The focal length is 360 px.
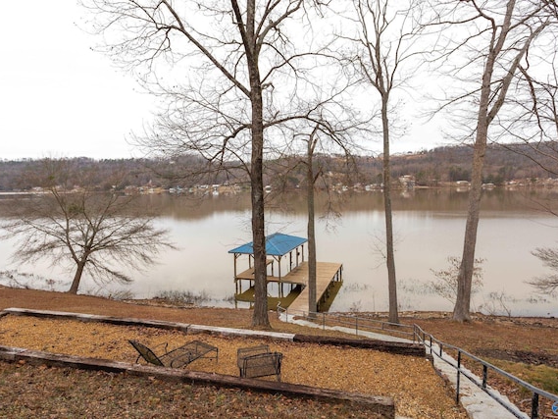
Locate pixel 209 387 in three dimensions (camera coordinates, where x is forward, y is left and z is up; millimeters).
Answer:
(4553, 879, -2246)

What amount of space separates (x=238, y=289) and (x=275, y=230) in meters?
9.98

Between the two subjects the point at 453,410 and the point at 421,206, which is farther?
the point at 421,206

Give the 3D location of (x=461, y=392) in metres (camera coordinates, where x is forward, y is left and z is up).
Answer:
(4.77, -2.46, -2.47)

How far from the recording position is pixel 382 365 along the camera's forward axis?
5619 mm

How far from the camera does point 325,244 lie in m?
28.3

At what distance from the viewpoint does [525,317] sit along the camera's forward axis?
1461 cm

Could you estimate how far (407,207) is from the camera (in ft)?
153

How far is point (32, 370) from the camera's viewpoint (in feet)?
16.5

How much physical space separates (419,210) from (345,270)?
81.1ft

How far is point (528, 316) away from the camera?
15.0 m

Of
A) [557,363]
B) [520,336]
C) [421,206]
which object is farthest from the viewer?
[421,206]

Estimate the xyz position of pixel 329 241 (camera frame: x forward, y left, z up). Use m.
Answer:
(29.24, -4.18, -2.65)

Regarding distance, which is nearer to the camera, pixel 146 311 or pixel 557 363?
pixel 557 363

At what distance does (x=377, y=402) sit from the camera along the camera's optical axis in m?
4.06

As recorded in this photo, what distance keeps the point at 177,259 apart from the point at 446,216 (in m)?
27.6

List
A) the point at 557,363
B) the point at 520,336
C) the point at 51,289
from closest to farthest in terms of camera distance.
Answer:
the point at 557,363
the point at 520,336
the point at 51,289

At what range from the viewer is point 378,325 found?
12103 mm

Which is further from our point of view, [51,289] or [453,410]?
[51,289]

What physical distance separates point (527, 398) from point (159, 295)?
16.9 metres

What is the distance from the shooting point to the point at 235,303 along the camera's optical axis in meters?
17.2

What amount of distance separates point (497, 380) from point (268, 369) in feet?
12.1

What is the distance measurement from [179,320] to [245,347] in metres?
4.20
